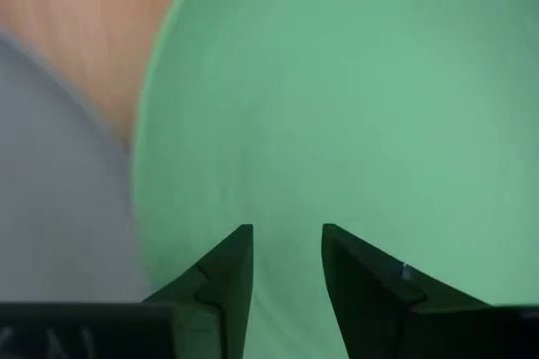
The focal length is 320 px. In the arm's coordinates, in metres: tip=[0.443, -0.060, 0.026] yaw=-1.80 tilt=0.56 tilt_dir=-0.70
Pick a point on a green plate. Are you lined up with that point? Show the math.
Green plate: pixel (365, 115)
Spot straight below the gripper: (261, 234)
Offset right in the picture ≈ 0.048 m
Offset up in the picture ≈ 0.053 m
Picture right, in the arm's axes = (cos(yaw), sin(yaw)) = (cos(-1.80), sin(-1.80)) = (-0.227, -0.974)
Picture up, in the arm's axes = (-sin(yaw), cos(yaw)) = (0.974, -0.227)
Move = offset right * picture right + offset up * picture up = 0.048 * (-0.227, -0.974) + 0.053 * (0.974, -0.227) = (0.041, -0.059) m
Target = tip + move = (0.443, -0.060) + (0.041, -0.059) = (0.484, -0.119) m
Distance to move = sqrt(0.041^2 + (-0.059)^2) = 0.072 m
Lined up (within 0.02 m)? 0.072 >= 0.02, so no
